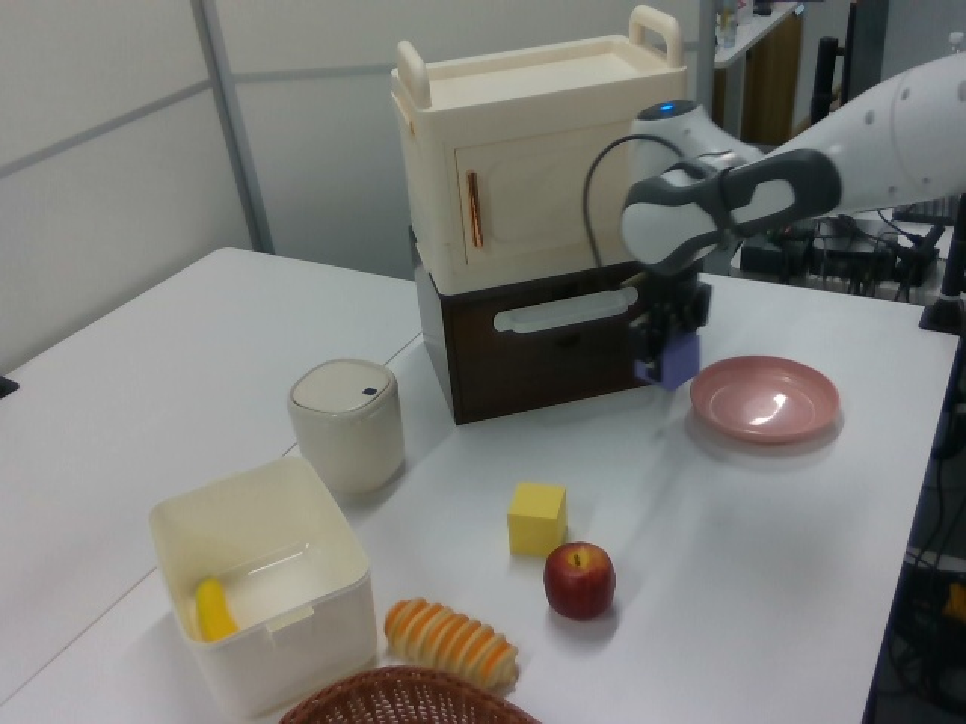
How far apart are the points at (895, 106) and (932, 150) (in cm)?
4.9
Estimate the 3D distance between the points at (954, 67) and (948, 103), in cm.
3.2
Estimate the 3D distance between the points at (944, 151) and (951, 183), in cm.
3.3
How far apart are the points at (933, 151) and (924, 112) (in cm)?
3.1
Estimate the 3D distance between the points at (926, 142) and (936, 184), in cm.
4.1
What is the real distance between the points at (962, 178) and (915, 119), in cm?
5.9
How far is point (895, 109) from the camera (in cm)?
73.4
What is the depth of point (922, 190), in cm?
75.0
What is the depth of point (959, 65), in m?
0.699
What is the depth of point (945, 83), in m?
0.699
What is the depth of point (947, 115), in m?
0.695
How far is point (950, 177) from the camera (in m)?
0.722
